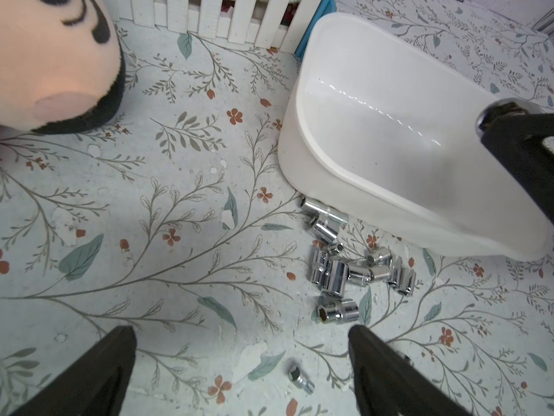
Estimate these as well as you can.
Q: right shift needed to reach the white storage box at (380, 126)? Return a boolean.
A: true
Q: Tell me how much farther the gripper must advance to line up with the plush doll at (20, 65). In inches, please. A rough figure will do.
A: 2in
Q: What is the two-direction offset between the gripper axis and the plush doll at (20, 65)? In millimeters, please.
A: left by 103mm / up by 94mm
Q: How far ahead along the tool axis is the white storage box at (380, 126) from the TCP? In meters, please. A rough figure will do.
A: 0.21m
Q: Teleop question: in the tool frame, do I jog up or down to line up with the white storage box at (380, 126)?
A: up
